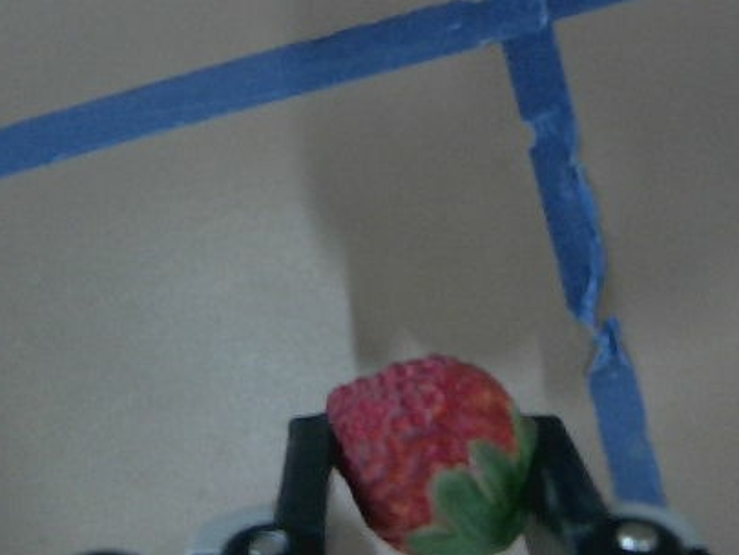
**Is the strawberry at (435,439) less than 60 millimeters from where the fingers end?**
Yes

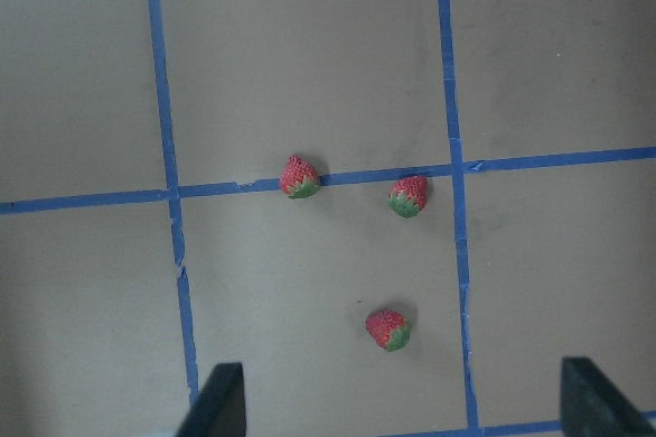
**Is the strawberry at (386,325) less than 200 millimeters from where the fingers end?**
No

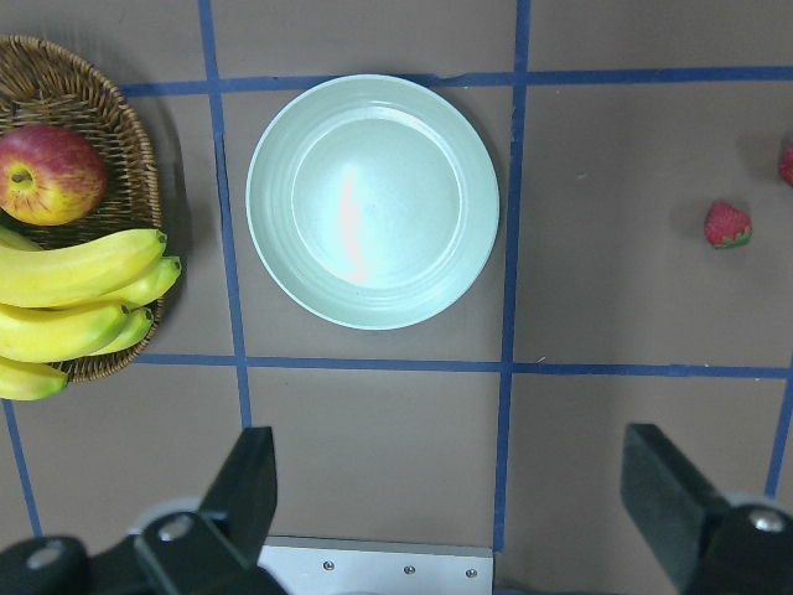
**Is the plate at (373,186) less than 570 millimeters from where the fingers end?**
Yes

